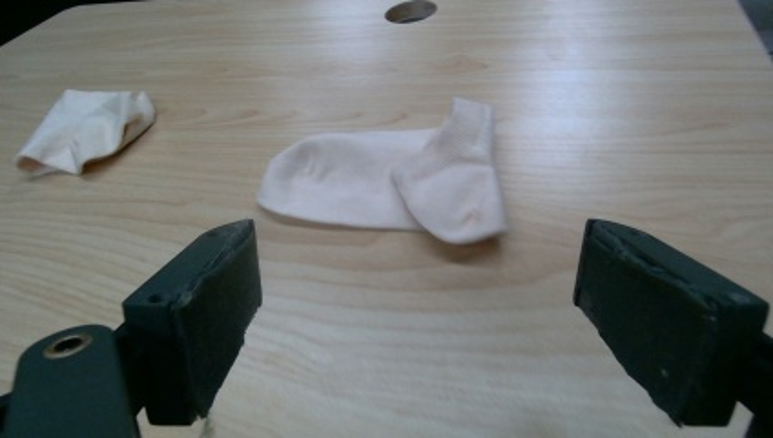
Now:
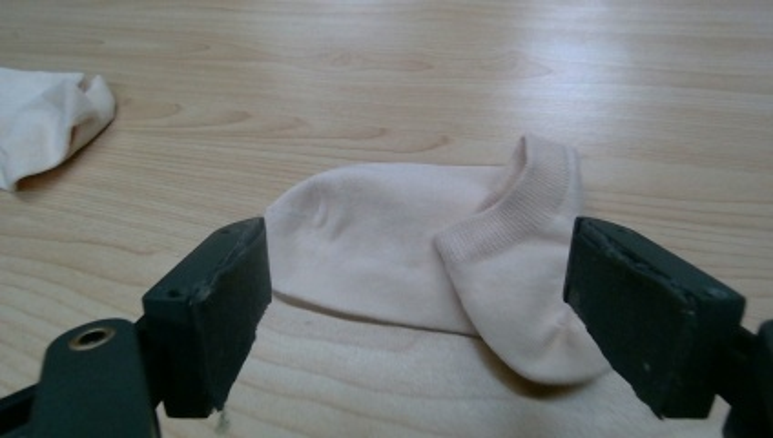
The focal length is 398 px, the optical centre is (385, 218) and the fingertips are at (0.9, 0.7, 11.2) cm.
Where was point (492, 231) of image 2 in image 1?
[430, 160]
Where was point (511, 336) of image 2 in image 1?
[440, 220]
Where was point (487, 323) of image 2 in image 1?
[424, 215]
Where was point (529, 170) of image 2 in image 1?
[454, 118]
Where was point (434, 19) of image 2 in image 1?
[401, 38]
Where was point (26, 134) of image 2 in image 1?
[90, 131]
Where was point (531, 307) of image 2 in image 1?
[454, 201]
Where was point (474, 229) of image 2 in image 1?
[417, 160]
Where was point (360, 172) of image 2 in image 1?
[338, 135]
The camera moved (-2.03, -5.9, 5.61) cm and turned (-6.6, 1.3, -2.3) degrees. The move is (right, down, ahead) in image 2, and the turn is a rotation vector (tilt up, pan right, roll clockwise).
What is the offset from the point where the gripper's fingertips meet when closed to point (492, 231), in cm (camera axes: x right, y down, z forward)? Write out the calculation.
Match in image 1: (430, 160)
Lens distortion: small
Corrected for the turn = (430, 160) rotated by (6.6, -1.3, 2.3) degrees = (425, 114)
Shift in y = 114 − 231 = -117 px
Pixels from centre = 114 − 218 = -104 px
Depth = (focal length × move down − pixels from centre × move ahead) / shift = (398 × (-5.9) − (-104) × 5.61) / (-117) = (-2348.2 − (-583.44)) / (-117) = -1764.76 / (-117) = 15.1 cm
Right of the camera = (x − centre x) × depth / focal length = (492 − 385) × 15.1 / 398 = 4.1 cm
Down from the camera = (y − centre y) × depth / focal length = (231 − 218) × 15.1 / 398 = 0.5 cm
Offset = (right, down, depth) − fingertips = (4.1, 0.5, 15.1) − (0.9, 0.7, 11.2) = (3.2, -0.2, 3.9) cm
Would closing now pinch that exact spot? no
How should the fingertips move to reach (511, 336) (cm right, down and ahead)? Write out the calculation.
Match in image 1: (440, 220)
Lens distortion: small
Corrected for the turn = (440, 220) rotated by (6.6, -1.3, 2.3) degrees = (432, 176)
Shift in y = 176 − 336 = -160 px
Pixels from centre = 176 − 218 = -42 px
Depth = (focal length × move down − pixels from centre × move ahead) / shift = (398 × (-5.9) − (-42) × 5.61) / (-160) = (-2348.2 − (-235.62)) / (-160) = -2112.58 / (-160) = 13.2 cm
Right of the camera = (x − centre x) × depth / focal length = (511 − 385) × 13.2 / 398 = 4.2 cm
Down from the camera = (y − centre y) × depth / focal length = (336 − 218) × 13.2 / 398 = 3.9 cm
Offset = (right, down, depth) − fingertips = (4.2, 3.9, 13.2) − (0.9, 0.7, 11.2) = (3.3, 3.2, 2.0) cm
Would closing now pinch that exact spot? no
